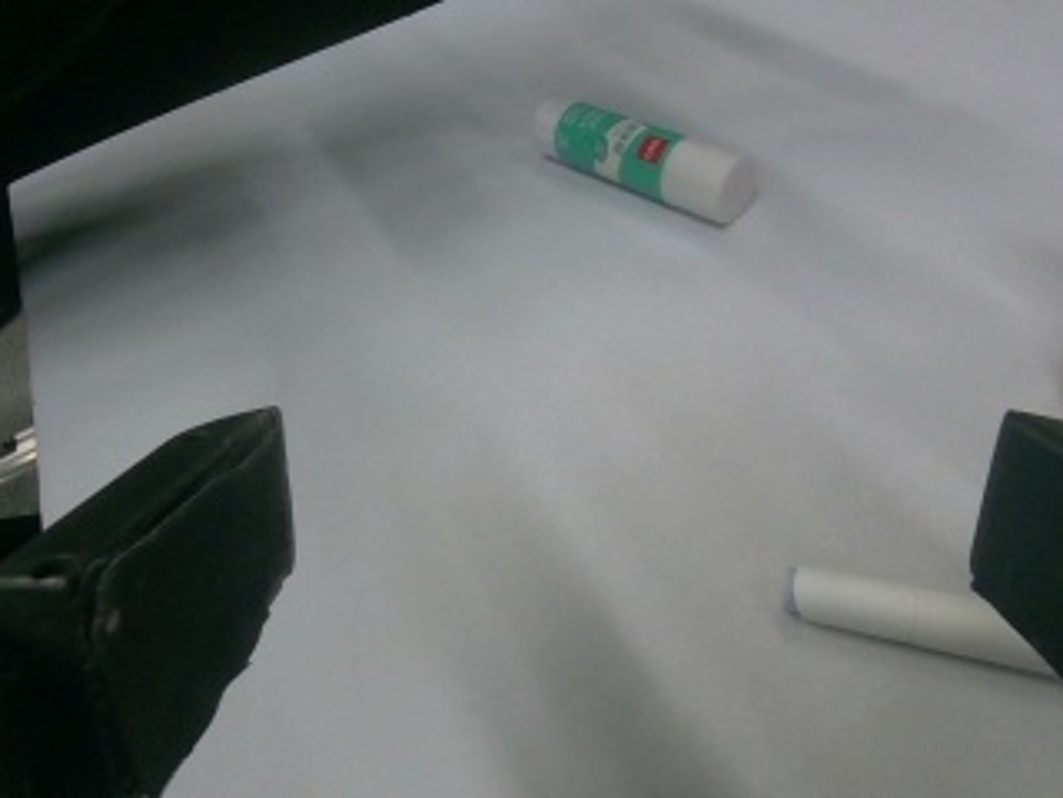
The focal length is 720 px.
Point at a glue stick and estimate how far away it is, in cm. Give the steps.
Position in the image: (672, 167)
Endpoints: (631, 192), (655, 126)
Size in pixels = sqrt((655 - 631)**2 + (192 - 126)**2) = 70 px
Physical size ~ 2.5 cm
Depth = focal length * physical size / size in pixels = 720 * 2.5 / 70 = 25.7 cm
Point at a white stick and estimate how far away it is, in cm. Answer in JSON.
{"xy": [941, 623], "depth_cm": 15.6}
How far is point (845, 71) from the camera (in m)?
0.32
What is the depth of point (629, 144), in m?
0.27
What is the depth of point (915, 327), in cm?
22.3
